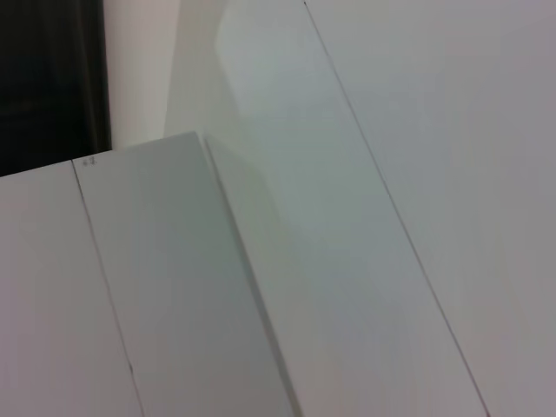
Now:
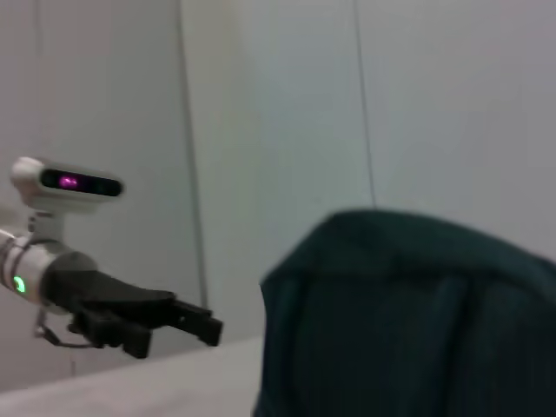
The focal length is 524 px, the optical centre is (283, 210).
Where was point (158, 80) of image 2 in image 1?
[219, 260]
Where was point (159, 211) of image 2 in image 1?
[250, 398]
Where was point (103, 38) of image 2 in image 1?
[159, 236]
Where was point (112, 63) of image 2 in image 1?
[172, 258]
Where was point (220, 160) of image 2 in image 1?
[296, 331]
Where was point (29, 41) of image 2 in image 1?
[92, 261]
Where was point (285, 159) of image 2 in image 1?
[358, 328]
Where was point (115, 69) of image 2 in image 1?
[176, 262]
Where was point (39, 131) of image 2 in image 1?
[116, 347]
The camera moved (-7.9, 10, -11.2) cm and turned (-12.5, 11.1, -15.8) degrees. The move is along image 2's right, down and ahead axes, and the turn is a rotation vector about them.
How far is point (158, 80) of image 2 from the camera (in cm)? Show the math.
In image 1: (219, 260)
Lens distortion: small
Without the rotation = (219, 260) rotated by (12.5, -11.1, 15.8) degrees = (116, 111)
Disparity in x = 116 − 158 = -42 px
Pixels from centre = 116 − 283 = -167 px
Depth = (focal length × move right − pixels from centre × move ahead) ÷ disparity = (524 × (-7.9) − (-167) × (-11.2)) ÷ (-42) = (-4139.6 − 1870.4) ÷ (-42) = -6010 ÷ (-42) = 143.1 cm
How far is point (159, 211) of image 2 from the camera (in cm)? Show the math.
In image 1: (250, 398)
Lens distortion: small
Without the rotation = (250, 398) rotated by (12.5, -11.1, 15.8) degrees = (116, 253)
Disparity in x = 116 − 159 = -43 px
Pixels from centre = 116 − 283 = -167 px
Depth = (focal length × move right − pixels from centre × move ahead) ÷ disparity = (524 × (-7.9) − (-167) × (-11.2)) ÷ (-43) = (-4139.6 − 1870.4) ÷ (-43) = -6010 ÷ (-43) = 139.8 cm
